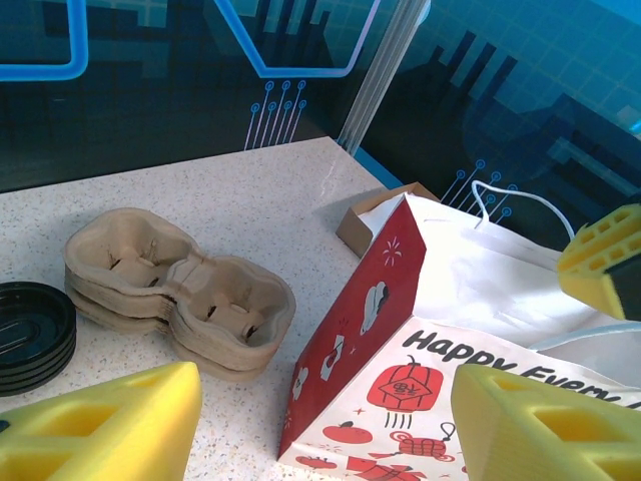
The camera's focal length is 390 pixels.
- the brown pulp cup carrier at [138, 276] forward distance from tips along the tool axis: 26.2 centimetres.
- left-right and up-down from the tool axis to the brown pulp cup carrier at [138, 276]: 19.0 centimetres to the left and 13.8 centimetres down.
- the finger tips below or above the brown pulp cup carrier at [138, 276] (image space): Below.
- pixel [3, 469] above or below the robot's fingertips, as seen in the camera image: Below.
